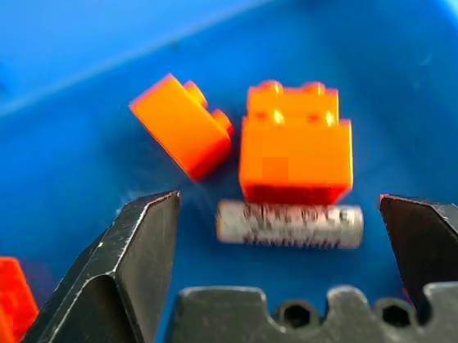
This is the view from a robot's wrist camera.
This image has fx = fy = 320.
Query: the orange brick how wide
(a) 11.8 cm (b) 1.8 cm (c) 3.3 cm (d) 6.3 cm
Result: c
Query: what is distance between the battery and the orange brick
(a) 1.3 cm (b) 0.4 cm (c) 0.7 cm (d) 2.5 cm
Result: d
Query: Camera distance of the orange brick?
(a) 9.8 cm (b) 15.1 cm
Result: a
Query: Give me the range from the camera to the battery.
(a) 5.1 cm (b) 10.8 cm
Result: b
